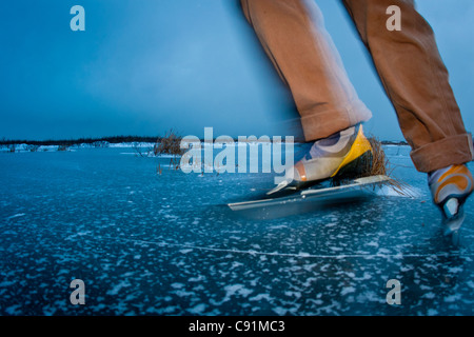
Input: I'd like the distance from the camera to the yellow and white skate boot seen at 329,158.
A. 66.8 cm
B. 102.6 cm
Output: B
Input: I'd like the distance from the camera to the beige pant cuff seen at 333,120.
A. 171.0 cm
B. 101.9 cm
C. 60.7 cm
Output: B
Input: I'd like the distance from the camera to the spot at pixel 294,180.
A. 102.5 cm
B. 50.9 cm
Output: A
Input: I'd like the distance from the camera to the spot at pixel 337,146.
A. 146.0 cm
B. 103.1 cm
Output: B
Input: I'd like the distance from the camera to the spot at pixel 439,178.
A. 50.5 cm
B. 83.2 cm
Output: B
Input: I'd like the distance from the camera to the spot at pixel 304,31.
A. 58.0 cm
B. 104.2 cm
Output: B
